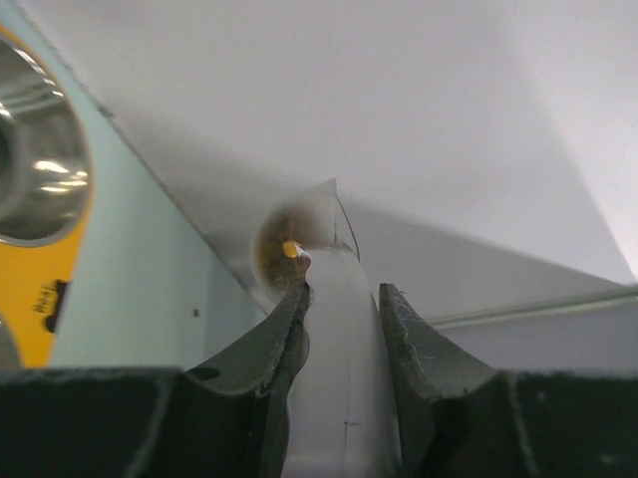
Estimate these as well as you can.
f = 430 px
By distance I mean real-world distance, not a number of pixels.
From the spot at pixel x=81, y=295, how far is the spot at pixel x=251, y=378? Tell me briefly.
Approximately 37.8 centimeters.
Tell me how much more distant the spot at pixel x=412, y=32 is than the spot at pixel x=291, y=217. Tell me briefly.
Just about 24.1 centimeters.
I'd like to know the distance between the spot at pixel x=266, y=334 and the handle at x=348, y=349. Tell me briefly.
Around 2.8 centimeters.
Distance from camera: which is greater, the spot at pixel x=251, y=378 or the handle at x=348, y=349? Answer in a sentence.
I think the handle at x=348, y=349.
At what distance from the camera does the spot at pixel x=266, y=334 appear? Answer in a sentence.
It's 9.8 centimeters away.
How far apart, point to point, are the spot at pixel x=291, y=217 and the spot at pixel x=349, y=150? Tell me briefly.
Approximately 39.9 centimeters.
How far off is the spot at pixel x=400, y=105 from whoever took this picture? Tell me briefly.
Depth: 50.4 centimeters.
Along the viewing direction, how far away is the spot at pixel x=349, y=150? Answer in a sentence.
I'd estimate 56.5 centimeters.
